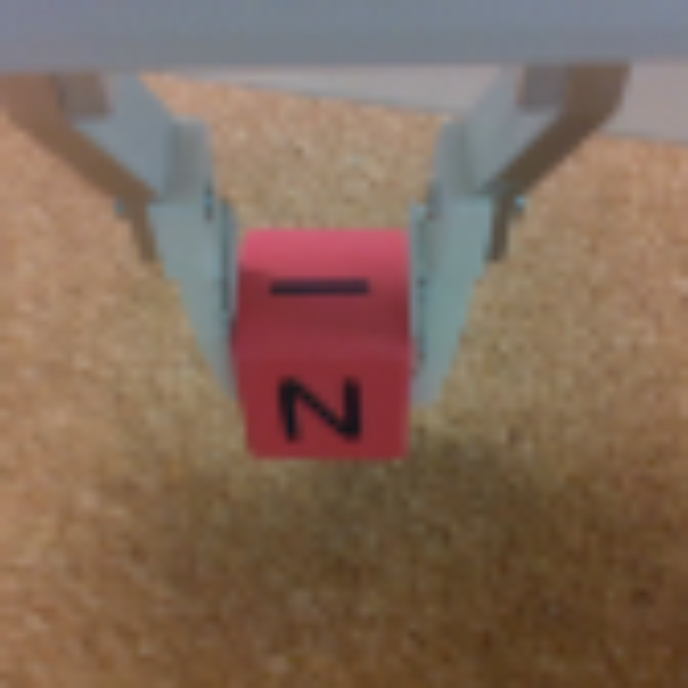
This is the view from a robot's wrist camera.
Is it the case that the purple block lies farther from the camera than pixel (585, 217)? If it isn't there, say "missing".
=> missing
